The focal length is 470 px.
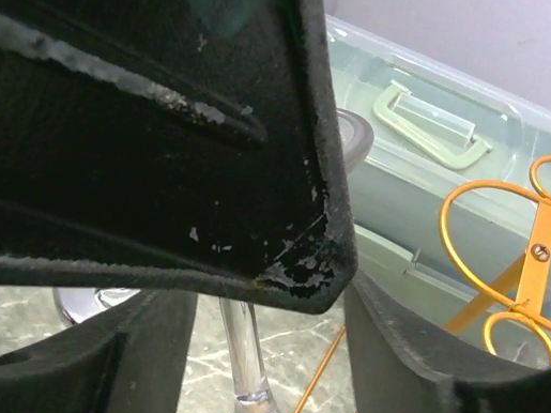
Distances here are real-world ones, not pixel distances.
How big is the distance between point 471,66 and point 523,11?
99mm

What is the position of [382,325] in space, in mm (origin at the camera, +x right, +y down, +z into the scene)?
(22, 24, 93)

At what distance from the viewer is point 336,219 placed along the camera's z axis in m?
0.069

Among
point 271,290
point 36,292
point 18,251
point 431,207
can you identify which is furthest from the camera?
point 36,292

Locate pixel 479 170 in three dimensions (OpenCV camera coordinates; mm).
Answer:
(190, -33, 427)

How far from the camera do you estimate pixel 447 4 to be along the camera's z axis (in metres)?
0.627

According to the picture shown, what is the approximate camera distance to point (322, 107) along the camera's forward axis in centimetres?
5.9

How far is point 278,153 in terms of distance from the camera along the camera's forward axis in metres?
0.060

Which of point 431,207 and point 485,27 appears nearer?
point 431,207

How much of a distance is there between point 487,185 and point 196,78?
0.793ft

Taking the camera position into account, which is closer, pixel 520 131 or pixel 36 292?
pixel 520 131

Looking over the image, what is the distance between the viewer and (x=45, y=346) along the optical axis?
83 mm

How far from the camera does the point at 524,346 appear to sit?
0.560 m

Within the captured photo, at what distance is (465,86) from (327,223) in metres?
0.488

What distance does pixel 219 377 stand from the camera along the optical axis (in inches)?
19.54

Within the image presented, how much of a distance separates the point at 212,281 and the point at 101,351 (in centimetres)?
2.8

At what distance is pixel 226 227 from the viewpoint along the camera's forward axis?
6.3cm

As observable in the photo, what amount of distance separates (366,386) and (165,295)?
2.06 inches

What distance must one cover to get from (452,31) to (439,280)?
0.367 m

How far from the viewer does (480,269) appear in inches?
17.55

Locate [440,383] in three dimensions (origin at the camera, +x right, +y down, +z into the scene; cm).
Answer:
(2.1, 2.2, 5.7)

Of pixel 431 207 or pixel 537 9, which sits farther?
pixel 537 9

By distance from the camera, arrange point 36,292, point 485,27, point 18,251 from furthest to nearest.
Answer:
point 485,27, point 36,292, point 18,251
